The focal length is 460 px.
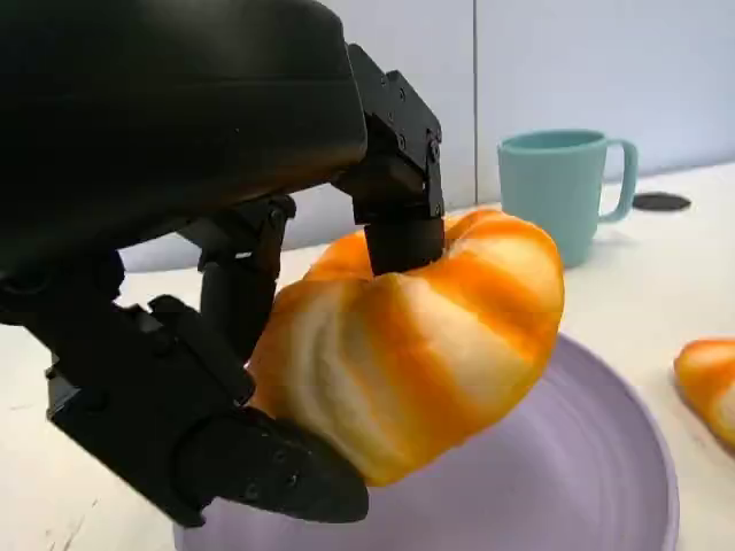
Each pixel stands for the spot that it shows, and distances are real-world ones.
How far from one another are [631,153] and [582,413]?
247 mm

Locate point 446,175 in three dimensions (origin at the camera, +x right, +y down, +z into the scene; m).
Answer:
(0.084, -0.119, 0.526)

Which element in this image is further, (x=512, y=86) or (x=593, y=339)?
(x=512, y=86)

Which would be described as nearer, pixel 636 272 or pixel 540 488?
pixel 540 488

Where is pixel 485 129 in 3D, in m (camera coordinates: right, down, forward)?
(0.124, -0.166, 0.503)

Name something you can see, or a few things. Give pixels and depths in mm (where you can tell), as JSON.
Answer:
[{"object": "bread", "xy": [425, 346]}, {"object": "plate", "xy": [574, 483], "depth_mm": 193}]

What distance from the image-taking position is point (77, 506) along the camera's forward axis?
22.0 cm

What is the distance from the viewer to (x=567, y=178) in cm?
34.1

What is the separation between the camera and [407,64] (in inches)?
17.83

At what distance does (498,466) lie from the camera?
209 mm

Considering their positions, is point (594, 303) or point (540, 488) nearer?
point (540, 488)

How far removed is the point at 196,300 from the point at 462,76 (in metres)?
0.347

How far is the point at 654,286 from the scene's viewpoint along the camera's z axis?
0.344 meters

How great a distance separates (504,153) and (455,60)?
157mm

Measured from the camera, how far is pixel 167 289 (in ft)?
1.449

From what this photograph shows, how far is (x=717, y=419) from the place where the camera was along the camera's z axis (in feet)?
0.664

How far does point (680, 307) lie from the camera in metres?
0.314

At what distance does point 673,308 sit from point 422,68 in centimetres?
31.8
